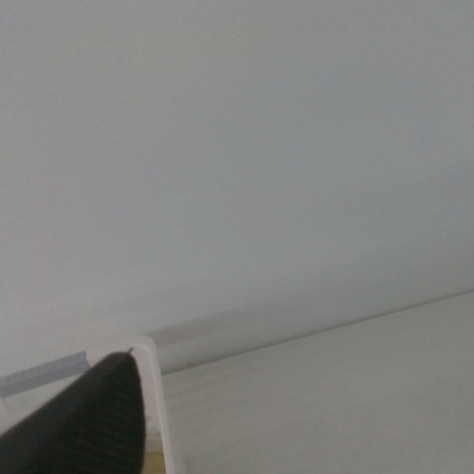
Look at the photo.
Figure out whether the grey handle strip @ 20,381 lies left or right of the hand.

Easy: left.

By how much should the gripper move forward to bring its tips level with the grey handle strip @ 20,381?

The grey handle strip @ 20,381: 12.4 in.

